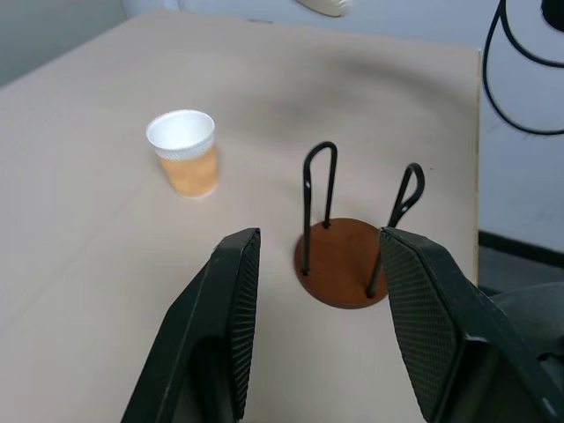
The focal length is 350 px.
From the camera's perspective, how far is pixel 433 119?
1.612ft

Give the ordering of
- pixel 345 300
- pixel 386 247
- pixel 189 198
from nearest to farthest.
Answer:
pixel 386 247 < pixel 345 300 < pixel 189 198

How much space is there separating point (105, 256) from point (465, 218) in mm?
388

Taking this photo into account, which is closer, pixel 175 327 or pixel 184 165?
pixel 175 327

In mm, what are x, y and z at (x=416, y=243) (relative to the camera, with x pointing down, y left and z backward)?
(7, -31, -81)

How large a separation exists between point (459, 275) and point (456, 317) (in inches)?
0.48

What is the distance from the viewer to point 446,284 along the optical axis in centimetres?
6.7

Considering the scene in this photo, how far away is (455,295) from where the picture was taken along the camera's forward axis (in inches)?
2.54

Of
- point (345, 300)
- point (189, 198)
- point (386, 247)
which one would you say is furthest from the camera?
point (189, 198)

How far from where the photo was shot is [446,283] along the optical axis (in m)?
0.07

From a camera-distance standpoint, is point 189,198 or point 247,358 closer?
point 247,358

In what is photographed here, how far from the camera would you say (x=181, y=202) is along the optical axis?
0.41 m

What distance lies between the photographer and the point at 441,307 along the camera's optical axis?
0.208ft

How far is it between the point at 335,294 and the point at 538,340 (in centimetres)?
31.7

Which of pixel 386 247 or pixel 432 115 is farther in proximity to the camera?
pixel 432 115

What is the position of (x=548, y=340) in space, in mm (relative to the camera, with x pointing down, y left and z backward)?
(163, -338, -435)

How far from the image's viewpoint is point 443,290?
0.07 m

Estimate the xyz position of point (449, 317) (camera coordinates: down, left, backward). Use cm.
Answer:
(1.9, -3.0, -6.1)

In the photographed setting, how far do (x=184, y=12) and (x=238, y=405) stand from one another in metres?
0.97

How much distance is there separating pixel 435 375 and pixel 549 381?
0.059 feet

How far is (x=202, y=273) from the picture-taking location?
0.07 meters

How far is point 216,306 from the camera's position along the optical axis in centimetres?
6.5
